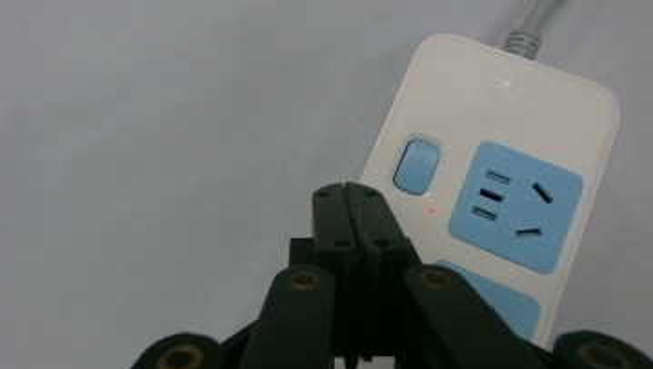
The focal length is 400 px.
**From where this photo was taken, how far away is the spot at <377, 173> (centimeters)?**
Relative to the camera, the spot at <377, 173> sits at a depth of 13.3 centimeters.

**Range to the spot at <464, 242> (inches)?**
The range from the camera to the spot at <464, 242> is 5.0 inches.

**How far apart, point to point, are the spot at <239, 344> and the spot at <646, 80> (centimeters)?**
Going straight from the spot at <239, 344> to the spot at <646, 80> covers 19.0 centimeters.

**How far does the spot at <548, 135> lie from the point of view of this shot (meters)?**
The distance between the lens and the spot at <548, 135> is 0.131 meters.

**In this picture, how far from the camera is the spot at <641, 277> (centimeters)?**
The spot at <641, 277> lies at roughly 15.0 centimeters from the camera.

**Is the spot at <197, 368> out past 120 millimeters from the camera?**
No

